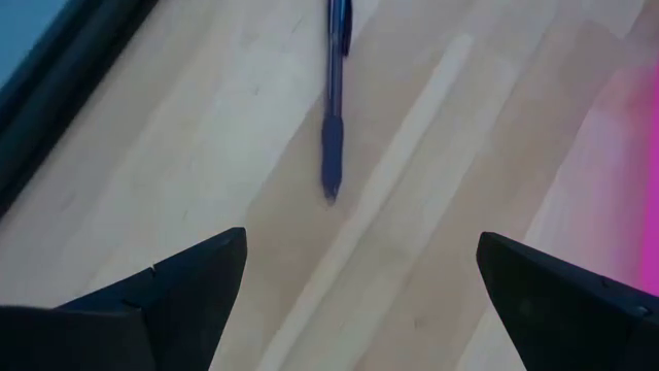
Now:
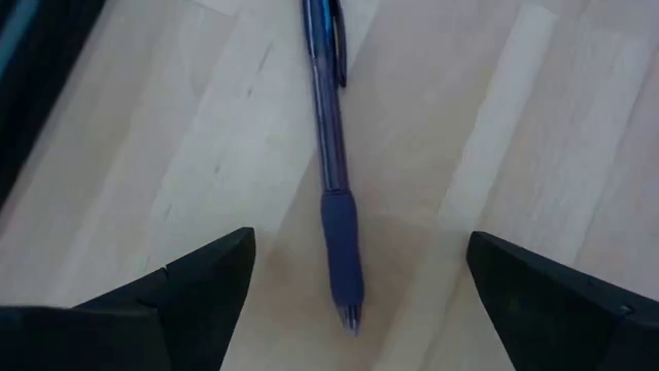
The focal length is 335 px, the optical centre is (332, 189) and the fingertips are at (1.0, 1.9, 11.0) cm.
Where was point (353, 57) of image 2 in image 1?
[355, 39]
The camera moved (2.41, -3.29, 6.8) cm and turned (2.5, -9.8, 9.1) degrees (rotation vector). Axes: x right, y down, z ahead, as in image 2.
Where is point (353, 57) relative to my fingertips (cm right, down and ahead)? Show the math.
Same point in image 1: (355, 39)
Lens distortion: small
With the camera's turn undone = (355, 39) rotated by (-2.5, 9.8, -9.1) degrees = (389, 47)
Disparity in x = 389 - 353 = 36 px
Pixels from centre = 389 - 332 = 57 px
Depth = (focal length * move right - pixels from centre * move ahead) / disparity = (335 * 2.41 - 57 * 6.8) / 36 = (807.35 - 387.6) / 36 = 419.75 / 36 = 11.7 cm
Right of the camera = (x - centre x) * depth / focal length = (353 - 332) * 11.7 / 335 = 0.7 cm
Down from the camera = (y - centre y) * depth / focal length = (57 - 189) * 11.7 / 335 = -4.6 cm
Offset = (right, down, depth) - fingertips = (0.7, -4.6, 11.7) - (1.0, 1.9, 11.0) = (-0.3, -6.5, 0.7) cm
Would the fingertips close on that exact spot? no
